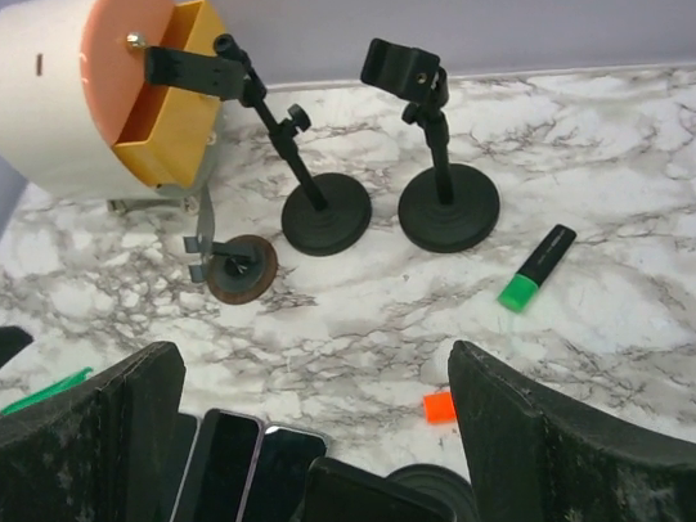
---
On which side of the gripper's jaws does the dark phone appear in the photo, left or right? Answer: left
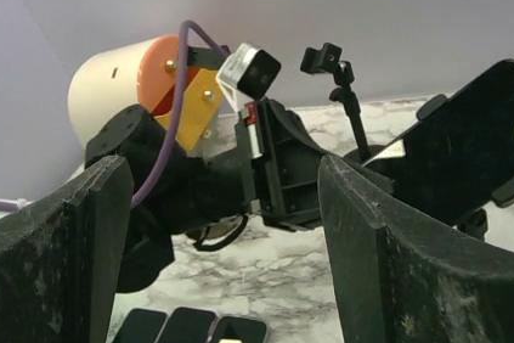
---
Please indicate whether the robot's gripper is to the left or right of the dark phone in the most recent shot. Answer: left
